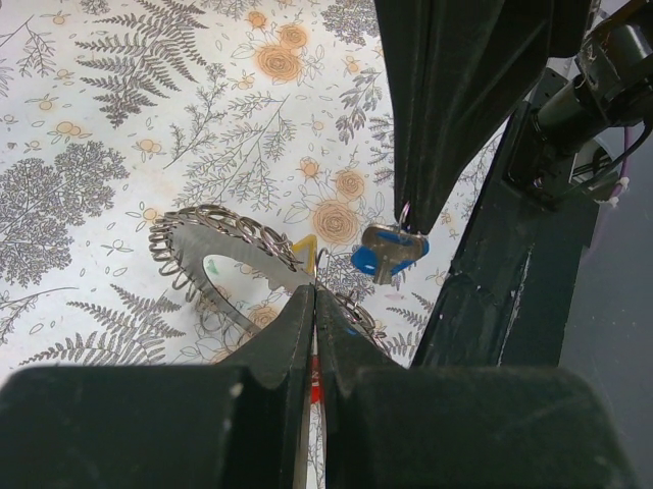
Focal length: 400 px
(1) Camera-to-blue-headed key range?
Solution: The blue-headed key has a depth from the camera of 15.6 centimeters.
(2) Would you mind estimating how wide the blue-headed key is?
Solution: The span of the blue-headed key from edge to edge is 2.3 centimeters.
